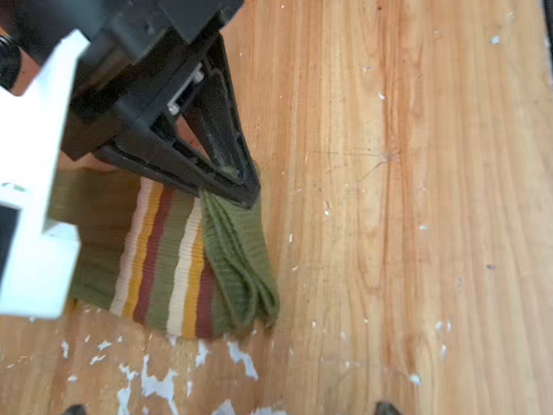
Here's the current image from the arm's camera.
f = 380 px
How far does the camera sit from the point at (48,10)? 12.5 centimetres or so.
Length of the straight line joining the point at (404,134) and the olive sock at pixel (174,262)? Around 14.0 centimetres.
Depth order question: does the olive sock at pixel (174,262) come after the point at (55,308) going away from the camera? yes
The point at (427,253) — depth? Approximately 17.8 centimetres.
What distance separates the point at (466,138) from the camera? Roughly 18.7 centimetres.
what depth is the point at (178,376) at Its depth is about 20.1 centimetres.
